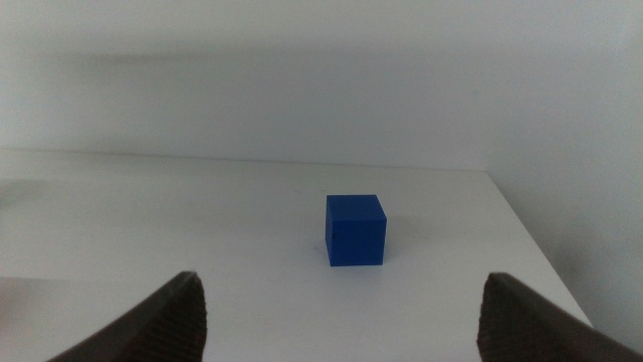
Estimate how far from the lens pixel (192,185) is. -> Around 59.3 cm.
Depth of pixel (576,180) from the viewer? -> 64.8 cm from the camera.
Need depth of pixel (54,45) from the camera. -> Approximately 62.2 cm.
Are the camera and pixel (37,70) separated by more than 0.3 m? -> Yep.
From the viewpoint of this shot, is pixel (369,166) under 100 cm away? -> Yep.
